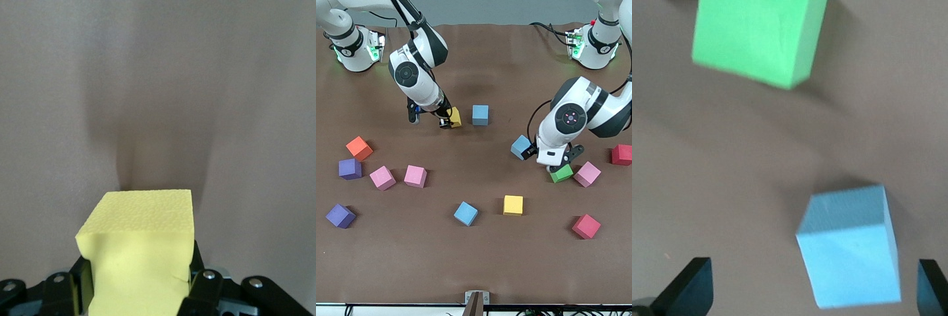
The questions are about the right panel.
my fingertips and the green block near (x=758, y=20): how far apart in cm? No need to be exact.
14 cm
